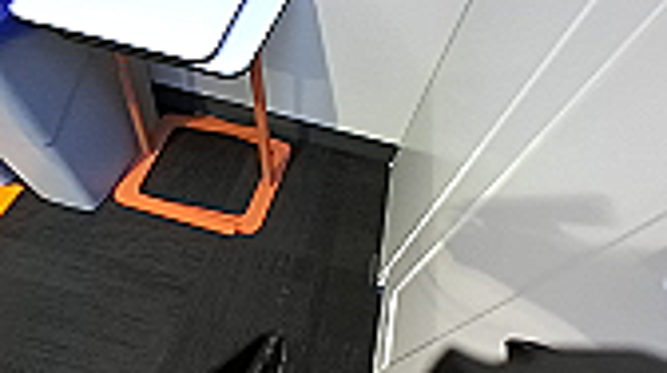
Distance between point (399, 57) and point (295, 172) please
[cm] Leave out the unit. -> 53.6
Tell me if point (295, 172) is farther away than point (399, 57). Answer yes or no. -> Yes
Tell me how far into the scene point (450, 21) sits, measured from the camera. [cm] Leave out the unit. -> 100.9
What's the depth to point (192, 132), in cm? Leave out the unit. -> 133.9
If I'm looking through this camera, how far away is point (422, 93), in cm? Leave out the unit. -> 120.0
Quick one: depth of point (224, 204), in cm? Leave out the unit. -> 118.5
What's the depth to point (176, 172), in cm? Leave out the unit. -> 122.2
